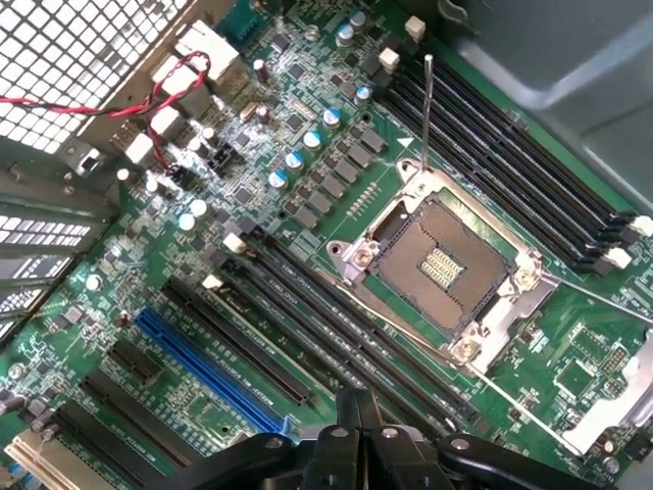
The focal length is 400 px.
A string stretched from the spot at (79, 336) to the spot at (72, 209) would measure 2.9 in.
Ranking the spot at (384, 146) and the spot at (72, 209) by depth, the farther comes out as the spot at (384, 146).
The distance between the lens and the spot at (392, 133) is 8.3 in.
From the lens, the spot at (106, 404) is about 7.7 in away.
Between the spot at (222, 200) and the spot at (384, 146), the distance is 3.5 in.
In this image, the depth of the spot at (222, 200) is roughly 8.2 in.
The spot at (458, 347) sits 8.0 in from the camera.
